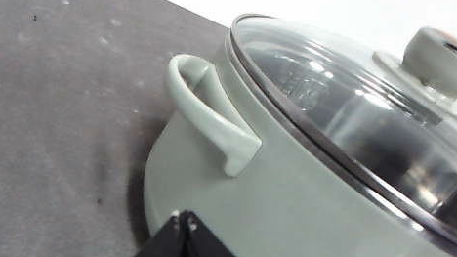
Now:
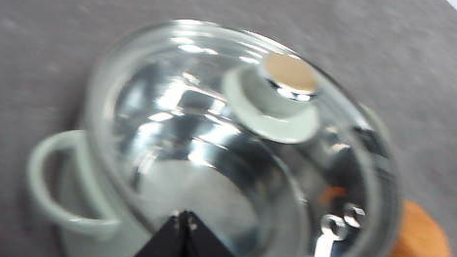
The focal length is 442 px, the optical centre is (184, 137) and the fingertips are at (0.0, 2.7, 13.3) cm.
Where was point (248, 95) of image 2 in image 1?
[410, 62]
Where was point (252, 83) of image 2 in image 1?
[422, 43]
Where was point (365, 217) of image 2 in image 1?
out of view
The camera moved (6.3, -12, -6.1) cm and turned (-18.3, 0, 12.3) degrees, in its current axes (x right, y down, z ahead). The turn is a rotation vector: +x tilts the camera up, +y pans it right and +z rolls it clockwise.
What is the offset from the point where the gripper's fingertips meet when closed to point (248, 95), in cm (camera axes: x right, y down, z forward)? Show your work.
In image 1: (410, 62)
Lens distortion: small
With the camera's turn undone = (410, 62) rotated by (18.3, 0, -12.3) degrees = (400, -152)
Disparity in y = -152 - 95 = -247 px
Pixels from centre = -152 - 137 = -289 px
Depth = (focal length · move down - pixels from centre · move ahead) / disparity = (442 · (-12) - (-289) · (-6.1)) / (-247) = (-5304 - 1762.9) / (-247) = -7066.9 / (-247) = 28.6 cm
Right of the camera = (x - centre x) · depth / focal length = (248 - 184) · 28.6 / 442 = 4.1 cm
Down from the camera = (y - centre y) · depth / focal length = (95 - 137) · 28.6 / 442 = -2.7 cm
Offset = (right, down, depth) - fingertips = (4.1, -2.7, 28.6) - (0.0, 2.7, 13.3) = (4.1, -5.4, 15.3) cm
Between the fingers? no
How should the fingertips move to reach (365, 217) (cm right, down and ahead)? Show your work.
In image 1: out of view, so can't triangulate
Estimated depth ≈ 32.8 cm
Right of the camera = (x - centre x) · depth / focal length = (365 - 184) · 32.8 / 442 = 13.4 cm
Down from the camera = (y - centre y) · depth / focal length = (217 - 137) · 32.8 / 442 = 5.9 cm
Offset = (right, down, depth) - fingertips = (13.4, 5.9, 32.8) - (0.0, 2.7, 13.3) = (13.4, 3.2, 19.5) cm
Between the fingers? no
